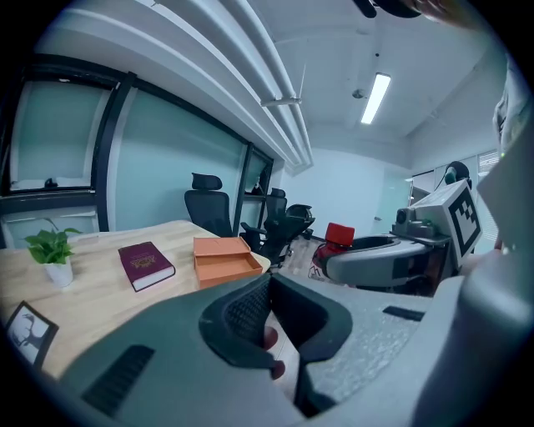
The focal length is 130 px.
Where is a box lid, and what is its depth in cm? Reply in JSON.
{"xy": [204, 247], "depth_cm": 50.2}
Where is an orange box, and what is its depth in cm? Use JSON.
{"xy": [223, 260], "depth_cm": 51.6}
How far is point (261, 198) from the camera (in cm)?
270.7
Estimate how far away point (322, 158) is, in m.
3.17
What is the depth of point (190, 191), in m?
0.94
